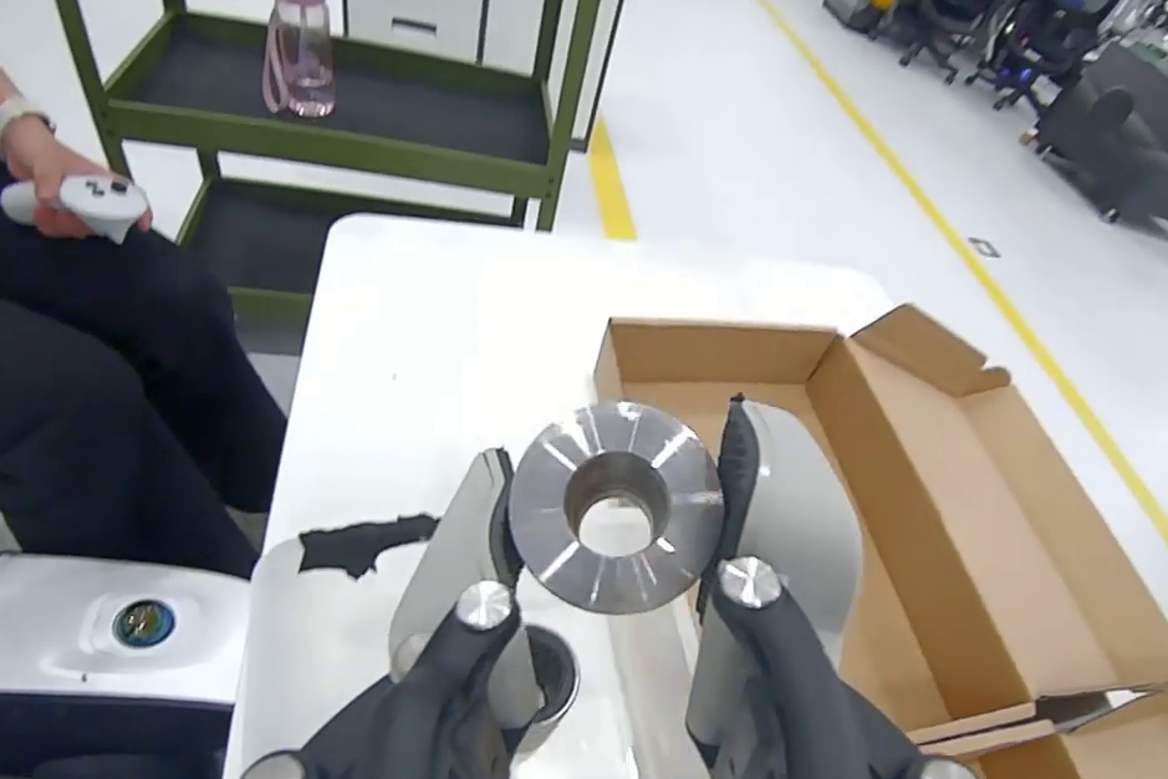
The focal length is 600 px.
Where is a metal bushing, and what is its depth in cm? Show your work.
Pixel: (638, 456)
Edges: (512, 534), (718, 483)
Size in pixels = √((718 − 512)² + (534 − 483)²) = 212 px
Physical size ≈ 4.0 cm
Distance = focal length × physical size / size in pixels = 600 × 4.0 / 212 = 11.3 cm
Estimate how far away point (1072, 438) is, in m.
1.64
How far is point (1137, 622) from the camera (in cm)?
47.5
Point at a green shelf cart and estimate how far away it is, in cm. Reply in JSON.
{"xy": [412, 113], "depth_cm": 101.8}
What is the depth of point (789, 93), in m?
2.65
